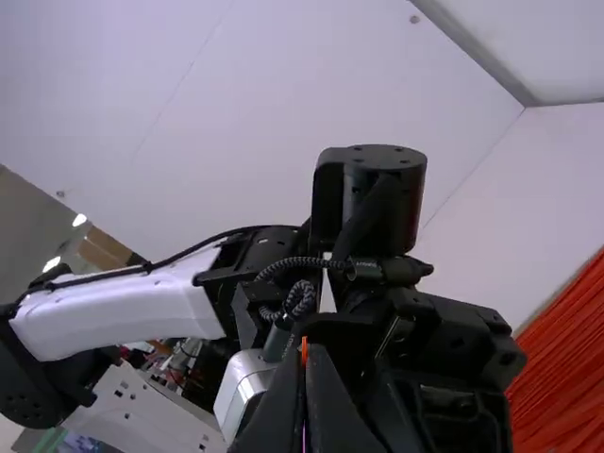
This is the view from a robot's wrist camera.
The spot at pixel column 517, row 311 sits 47.7 cm from the camera.
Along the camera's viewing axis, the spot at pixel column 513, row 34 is 64.7 cm out.
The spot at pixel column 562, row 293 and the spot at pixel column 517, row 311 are 6.1 cm apart.
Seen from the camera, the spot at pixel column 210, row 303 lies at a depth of 26.2 cm.
